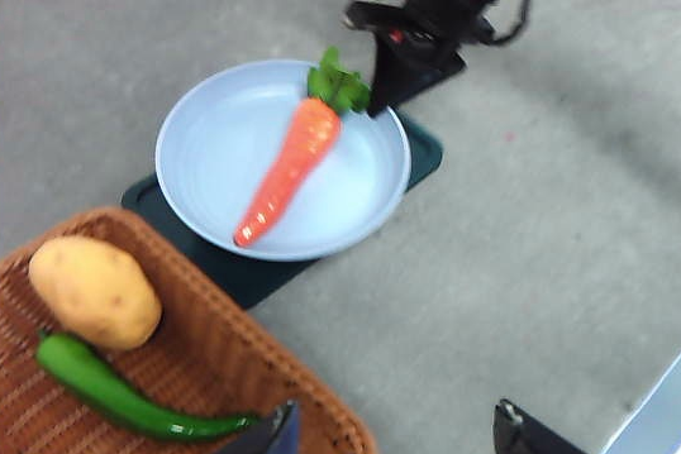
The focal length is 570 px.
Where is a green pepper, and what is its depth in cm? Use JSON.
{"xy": [124, 392], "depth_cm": 38.1}
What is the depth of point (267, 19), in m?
0.659
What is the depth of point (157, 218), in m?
0.503
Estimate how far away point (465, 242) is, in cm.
51.7
